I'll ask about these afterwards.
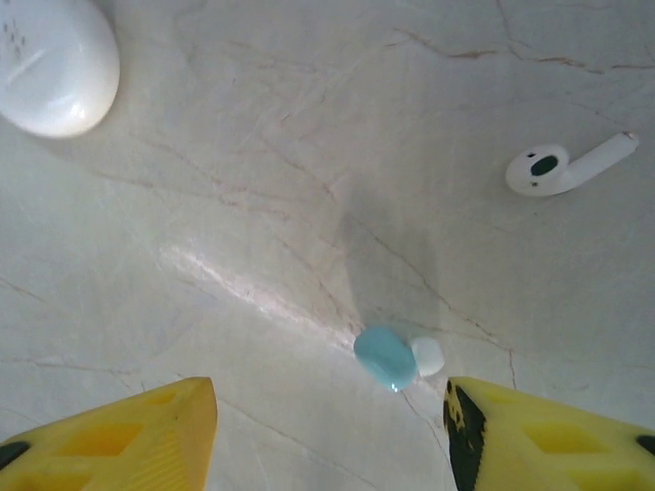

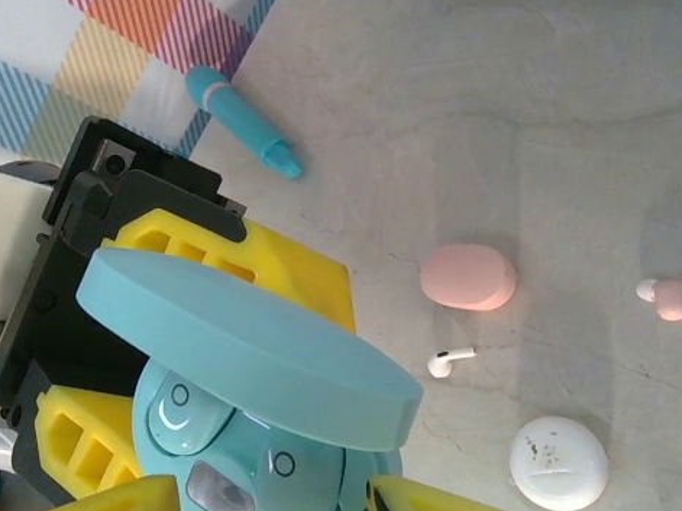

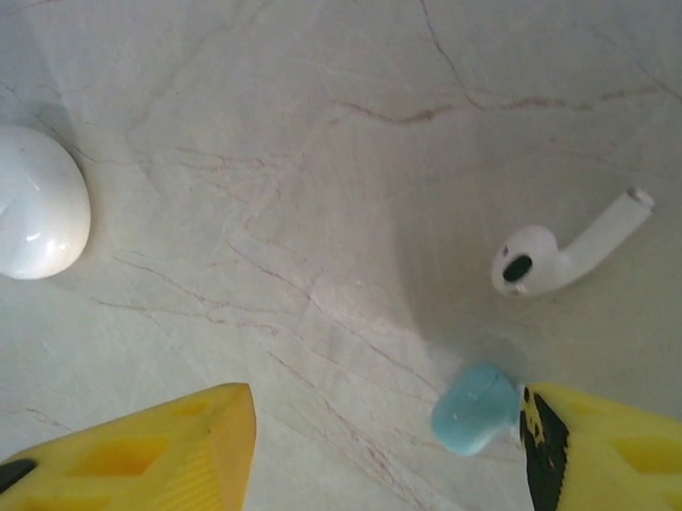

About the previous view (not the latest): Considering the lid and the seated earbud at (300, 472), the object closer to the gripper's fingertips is the seated earbud.
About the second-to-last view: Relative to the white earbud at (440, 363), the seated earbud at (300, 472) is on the left in the image.
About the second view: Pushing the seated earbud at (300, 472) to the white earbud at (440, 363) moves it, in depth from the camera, farther
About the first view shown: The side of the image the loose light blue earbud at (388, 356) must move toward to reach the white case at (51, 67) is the left.
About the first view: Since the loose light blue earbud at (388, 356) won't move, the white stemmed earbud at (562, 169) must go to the left in the image to meet it.
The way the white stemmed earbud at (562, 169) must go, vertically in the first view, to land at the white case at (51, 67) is up.
